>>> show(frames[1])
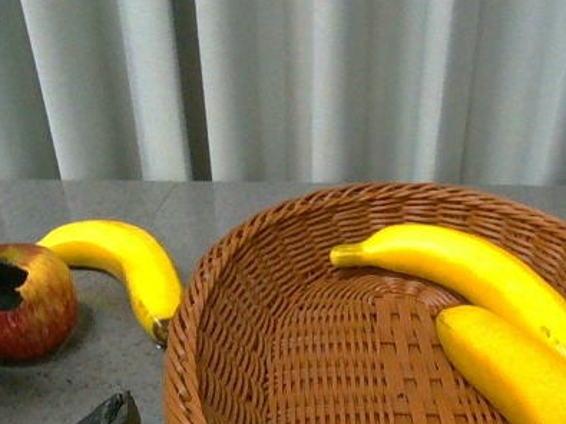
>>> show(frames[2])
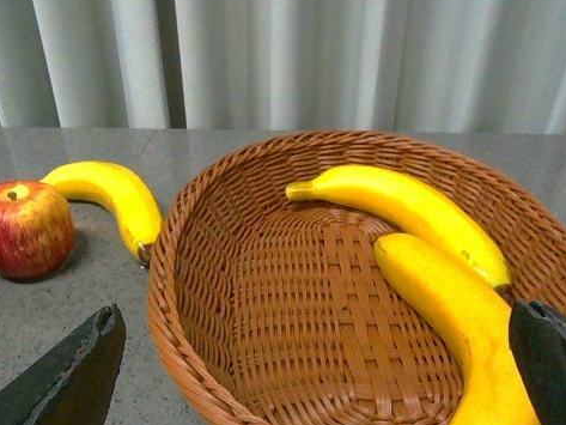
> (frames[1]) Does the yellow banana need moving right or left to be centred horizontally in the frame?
left
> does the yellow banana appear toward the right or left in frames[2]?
right
